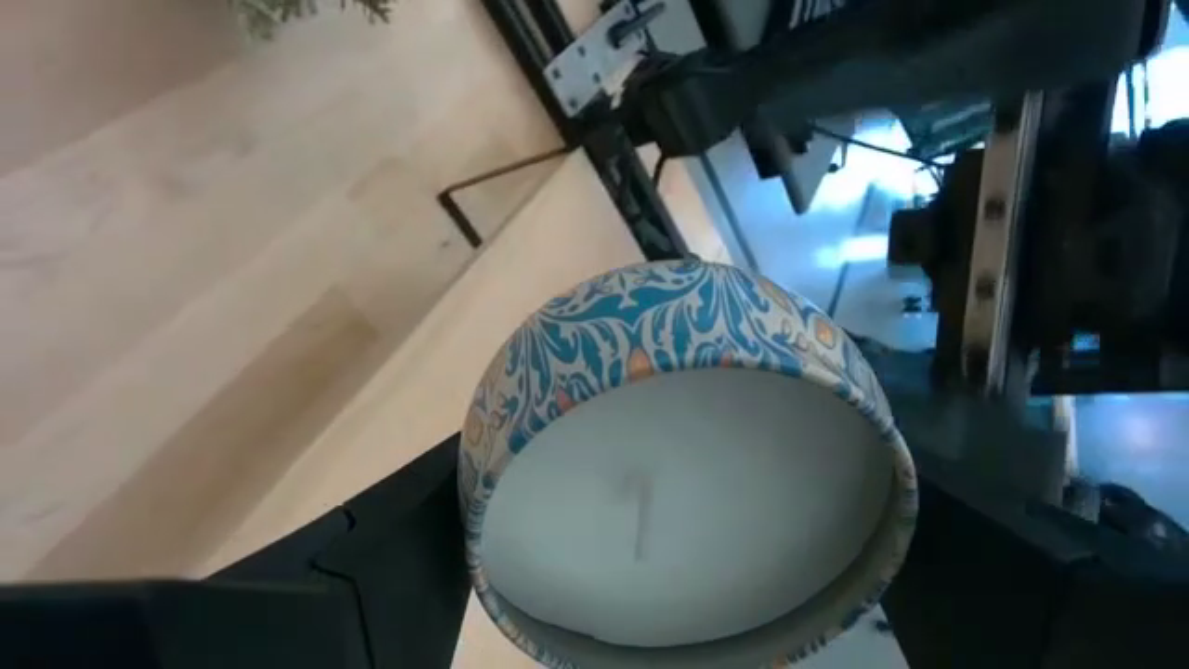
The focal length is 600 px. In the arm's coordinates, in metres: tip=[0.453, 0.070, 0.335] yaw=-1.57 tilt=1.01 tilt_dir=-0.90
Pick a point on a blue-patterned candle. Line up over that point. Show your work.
Blue-patterned candle: at (686, 482)
Spot straight below the gripper: (126, 459)
Offset right in the picture ≈ -0.018 m (measured in the arm's xy plane; from this camera angle, the point appears right of the landing spot)
Offset up in the picture ≈ -0.006 m
Picture right, in the arm's axes = (cos(yaw), sin(yaw)) = (cos(-1.57), sin(-1.57)) = (0.001, -1.000)
Picture up, in the arm's axes = (-sin(yaw), cos(yaw)) = (1.000, 0.001)
Move = offset right × picture right + offset up × picture up = -0.018 × (0.001, -1.000) + (-0.006) × (1.000, 0.001) = (-0.006, 0.018) m
Target = tip + move = (0.453, 0.070) + (-0.006, 0.018) = (0.447, 0.088) m
Length of the move = √((-0.006)² + 0.018²) = 0.019 m
Already lined up (within 0.02 m)? 0.019 < 0.02, so yes
